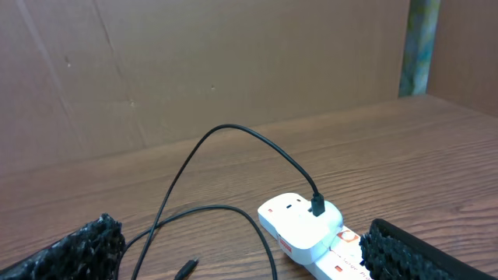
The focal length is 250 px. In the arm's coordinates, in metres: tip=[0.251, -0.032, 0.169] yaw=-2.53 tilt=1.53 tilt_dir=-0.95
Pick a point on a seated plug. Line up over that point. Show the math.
Seated plug: pixel (318, 205)
Spot straight below the gripper: below the image
Gap right in the image ≈ 0.056 m
Gap up in the image ≈ 0.132 m
Image right, in the arm's axes = (cos(yaw), sin(yaw)) = (cos(-2.53), sin(-2.53)) = (-0.819, -0.574)
Image up, in the arm's axes = (-sin(yaw), cos(yaw)) = (0.574, -0.819)
Move = gap right × image right + gap up × image up = 0.056 × (-0.819, -0.574) + 0.132 × (0.574, -0.819) = (0.030, -0.140) m
Goal = tip + move = (0.251, -0.032) + (0.030, -0.140) = (0.281, -0.172) m
Distance to move = √(0.030² + (-0.140)²) = 0.143 m
Already lined up (within 0.02 m)? 0.143 ≥ 0.02, so no
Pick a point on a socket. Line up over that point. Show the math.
Socket: pixel (303, 226)
Spot straight below the gripper: below the image
Gap right in the image ≈ 0.037 m
Gap up in the image ≈ 0.119 m
Image right, in the arm's axes = (cos(yaw), sin(yaw)) = (cos(-2.53), sin(-2.53)) = (-0.819, -0.574)
Image up, in the arm's axes = (-sin(yaw), cos(yaw)) = (0.574, -0.819)
Move = gap right × image right + gap up × image up = 0.037 × (-0.819, -0.574) + 0.119 × (0.574, -0.819) = (0.038, -0.119) m
Goal = tip + move = (0.251, -0.032) + (0.038, -0.119) = (0.289, -0.151) m
Distance to move = √(0.038² + (-0.119)²) = 0.125 m
Already lined up (within 0.02 m)? 0.125 ≥ 0.02, so no
